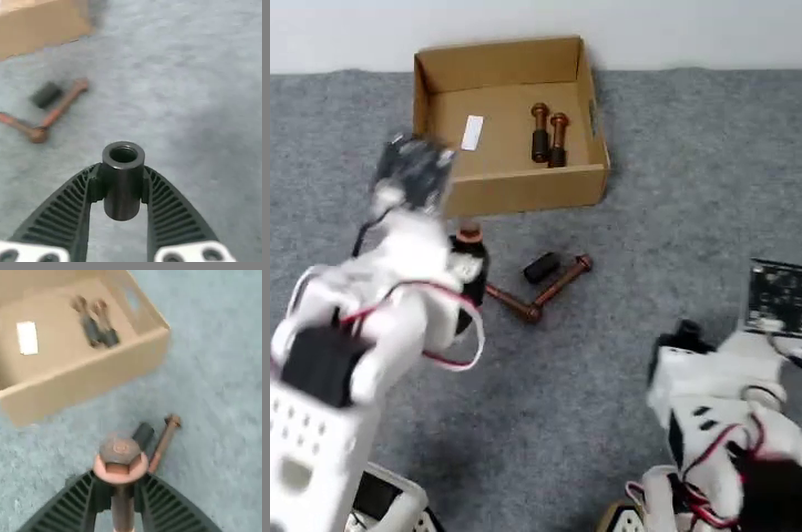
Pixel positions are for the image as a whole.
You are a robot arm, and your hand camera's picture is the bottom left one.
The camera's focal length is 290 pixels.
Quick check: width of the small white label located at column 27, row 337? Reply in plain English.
About 2.4 centimeters across.
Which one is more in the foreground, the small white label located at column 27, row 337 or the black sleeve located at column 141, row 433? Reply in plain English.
The black sleeve is closest.
